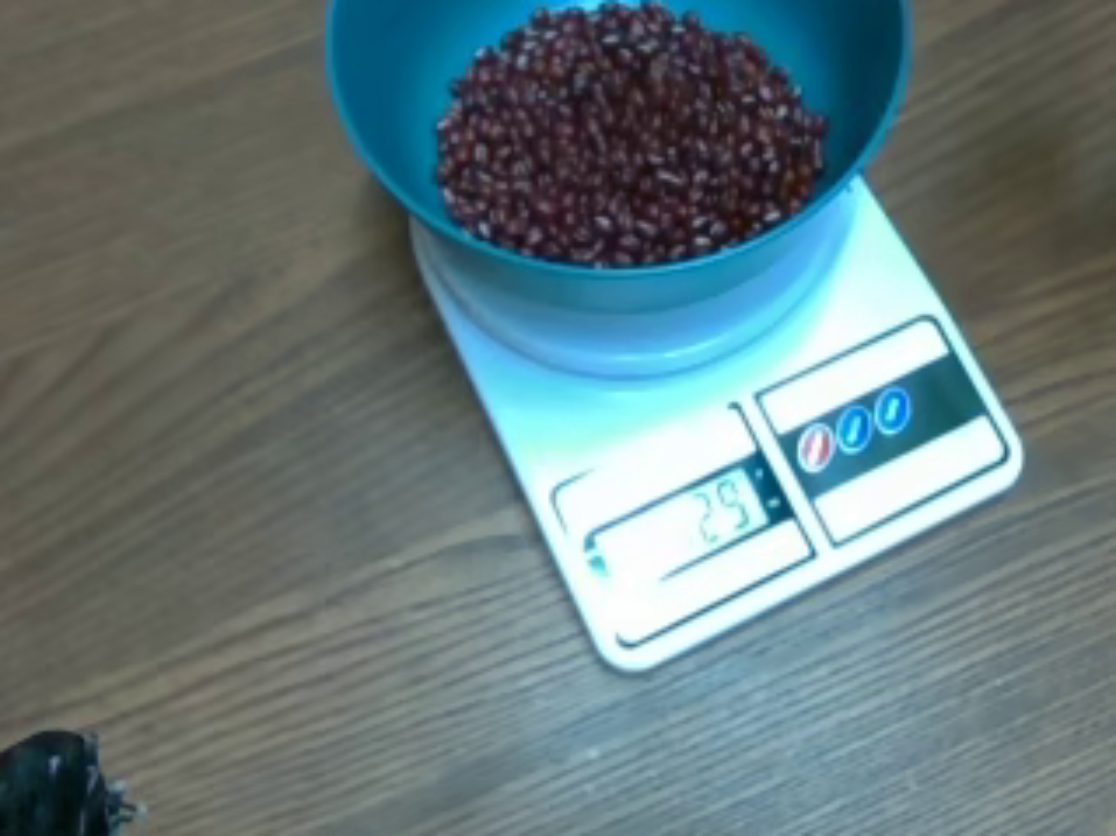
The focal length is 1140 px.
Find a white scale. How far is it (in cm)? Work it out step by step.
Location: (757, 431)
Edge pixels: (510, 457), (915, 266)
Apparent span = √((915 - 510)² + (457 - 266)²) = 448 px
Real span ≈ 15.0 cm
Depth = focal length × real span / apparent span = 1140 × 15.0 / 448 = 38.2 cm
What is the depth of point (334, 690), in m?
0.355
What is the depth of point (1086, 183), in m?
0.425
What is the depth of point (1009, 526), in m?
0.376
